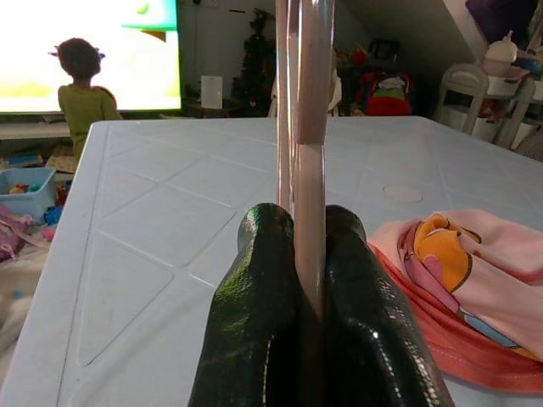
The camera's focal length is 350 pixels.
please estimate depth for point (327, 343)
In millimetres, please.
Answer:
63mm.
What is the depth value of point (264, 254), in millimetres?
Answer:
68mm.
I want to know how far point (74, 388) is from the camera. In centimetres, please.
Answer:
18.1cm.
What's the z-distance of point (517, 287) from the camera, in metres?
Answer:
0.227m.
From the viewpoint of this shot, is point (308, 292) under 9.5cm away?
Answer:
Yes.
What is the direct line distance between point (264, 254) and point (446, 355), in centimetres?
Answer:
19.5cm.
